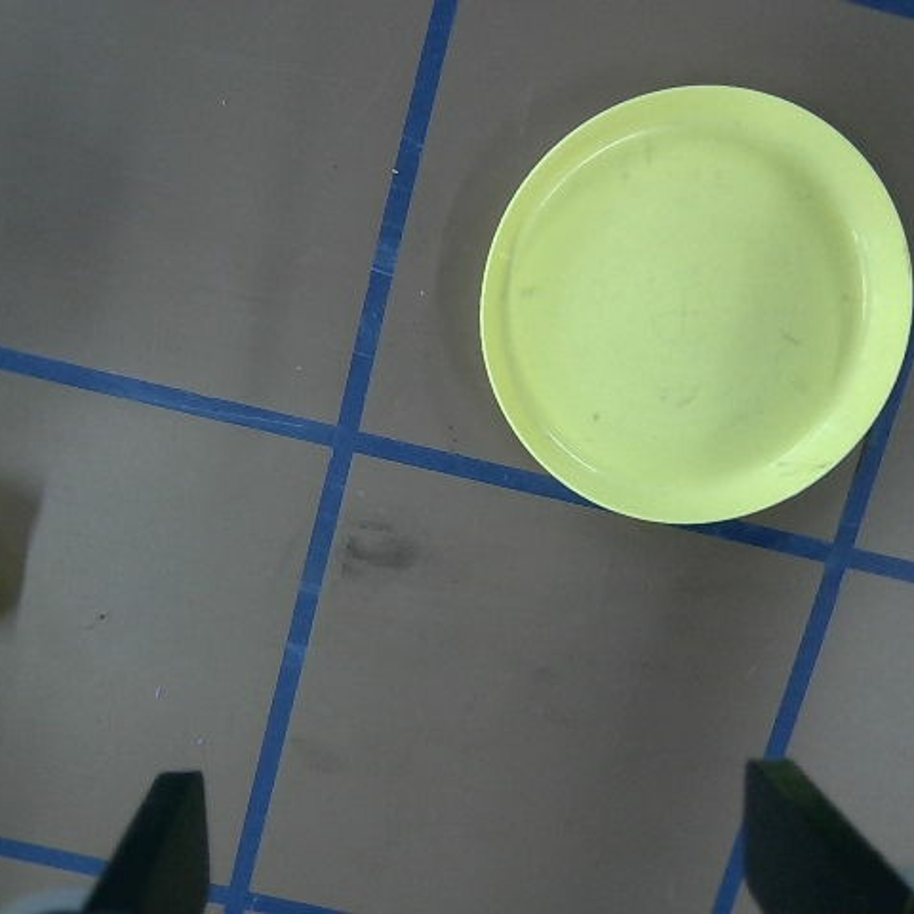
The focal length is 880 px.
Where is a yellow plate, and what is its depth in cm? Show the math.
Position in the image: (695, 284)
Edges: (696, 86), (696, 520)
Size in pixels = 520 - 86 = 434 px
Physical size: about 18.5 cm
Depth = focal length * physical size / size in pixels = 880 * 18.5 / 434 = 37.5 cm
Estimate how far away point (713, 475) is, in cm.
40.1
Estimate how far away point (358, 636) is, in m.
0.420
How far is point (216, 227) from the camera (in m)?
0.388
